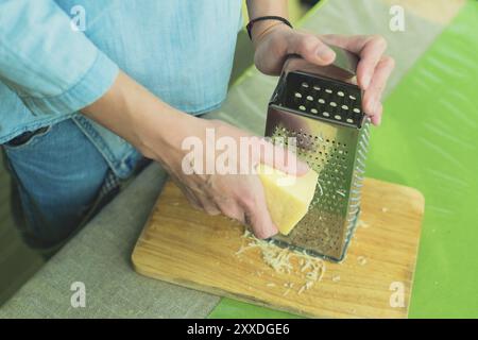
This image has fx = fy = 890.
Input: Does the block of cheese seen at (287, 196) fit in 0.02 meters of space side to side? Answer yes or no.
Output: no
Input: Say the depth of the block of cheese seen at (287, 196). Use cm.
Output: 86.6 centimeters
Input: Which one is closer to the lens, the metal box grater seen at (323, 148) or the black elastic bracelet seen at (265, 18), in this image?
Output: the metal box grater
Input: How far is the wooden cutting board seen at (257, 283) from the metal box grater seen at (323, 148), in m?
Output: 0.171 meters
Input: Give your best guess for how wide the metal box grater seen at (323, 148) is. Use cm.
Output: 10.4 centimeters
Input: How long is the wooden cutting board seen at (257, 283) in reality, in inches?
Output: 12.1 inches
